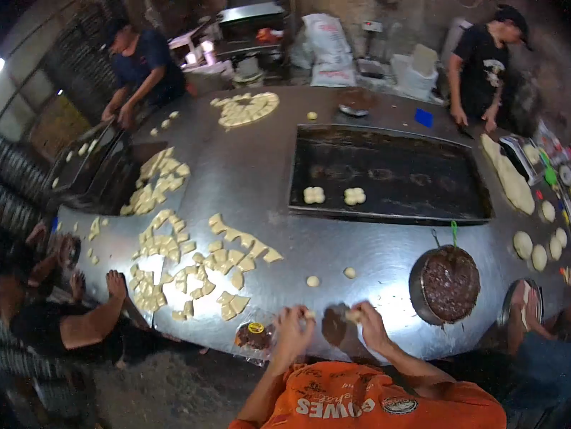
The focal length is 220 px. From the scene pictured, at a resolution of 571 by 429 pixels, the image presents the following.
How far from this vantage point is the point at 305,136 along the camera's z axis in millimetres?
795

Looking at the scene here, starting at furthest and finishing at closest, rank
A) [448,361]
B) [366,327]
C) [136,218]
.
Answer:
[136,218]
[448,361]
[366,327]

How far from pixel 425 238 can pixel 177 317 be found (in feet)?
2.776

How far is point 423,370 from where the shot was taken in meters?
0.312

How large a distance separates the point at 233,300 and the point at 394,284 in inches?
18.94

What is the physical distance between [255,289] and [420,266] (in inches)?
19.78

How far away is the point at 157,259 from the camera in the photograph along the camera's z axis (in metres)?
0.682

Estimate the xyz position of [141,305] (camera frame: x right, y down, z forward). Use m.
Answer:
(-0.509, 0.314, 0.602)

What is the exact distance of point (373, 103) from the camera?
888 millimetres

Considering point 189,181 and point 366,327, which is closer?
point 366,327

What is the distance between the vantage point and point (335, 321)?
1.795 feet

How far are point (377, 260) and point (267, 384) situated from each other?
46.6 cm

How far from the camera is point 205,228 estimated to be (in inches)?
27.83

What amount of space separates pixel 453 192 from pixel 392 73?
2.410 meters

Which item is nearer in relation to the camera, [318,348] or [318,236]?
[318,348]

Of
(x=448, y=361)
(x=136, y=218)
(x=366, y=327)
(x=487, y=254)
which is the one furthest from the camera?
(x=136, y=218)

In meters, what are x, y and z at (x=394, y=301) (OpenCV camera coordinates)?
(0.322, 0.257, 0.557)

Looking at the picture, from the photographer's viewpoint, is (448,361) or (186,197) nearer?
(448,361)

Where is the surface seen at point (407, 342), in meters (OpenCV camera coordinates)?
(0.364, 0.381, 0.499)

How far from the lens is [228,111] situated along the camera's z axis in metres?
0.968

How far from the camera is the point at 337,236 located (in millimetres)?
667

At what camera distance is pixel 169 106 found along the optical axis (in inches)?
43.12

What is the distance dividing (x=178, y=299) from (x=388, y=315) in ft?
2.131
